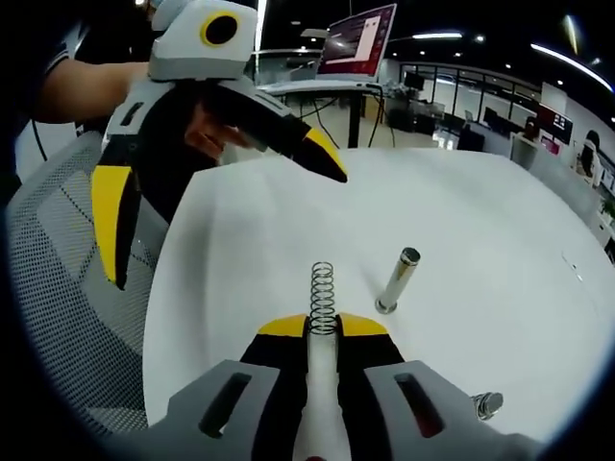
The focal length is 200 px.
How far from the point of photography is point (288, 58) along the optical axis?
12.475 ft

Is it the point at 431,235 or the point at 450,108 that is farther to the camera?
the point at 450,108

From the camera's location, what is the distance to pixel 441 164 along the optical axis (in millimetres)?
393

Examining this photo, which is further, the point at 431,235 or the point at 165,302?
the point at 431,235

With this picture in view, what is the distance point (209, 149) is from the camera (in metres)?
0.17

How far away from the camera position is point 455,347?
10.4cm

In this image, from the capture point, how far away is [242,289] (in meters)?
0.15

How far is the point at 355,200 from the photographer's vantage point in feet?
0.84

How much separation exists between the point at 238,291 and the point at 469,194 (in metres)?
0.38

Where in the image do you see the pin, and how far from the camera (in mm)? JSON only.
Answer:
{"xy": [396, 279], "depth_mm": 114}

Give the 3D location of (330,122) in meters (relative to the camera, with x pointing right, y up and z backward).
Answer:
(0.275, 2.012, -3.509)

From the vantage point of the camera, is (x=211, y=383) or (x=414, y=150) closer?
(x=211, y=383)

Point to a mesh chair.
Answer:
(67, 289)

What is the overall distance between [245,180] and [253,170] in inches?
1.53

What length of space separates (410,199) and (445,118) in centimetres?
521.6

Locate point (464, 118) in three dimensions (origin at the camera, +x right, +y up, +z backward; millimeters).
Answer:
(3524, 2593, -3330)

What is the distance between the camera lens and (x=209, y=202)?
25.9 centimetres

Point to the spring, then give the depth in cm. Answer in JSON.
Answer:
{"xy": [322, 286], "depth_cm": 15.6}

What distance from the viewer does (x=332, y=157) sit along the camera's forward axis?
15.0cm

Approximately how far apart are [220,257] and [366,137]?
137.41 inches
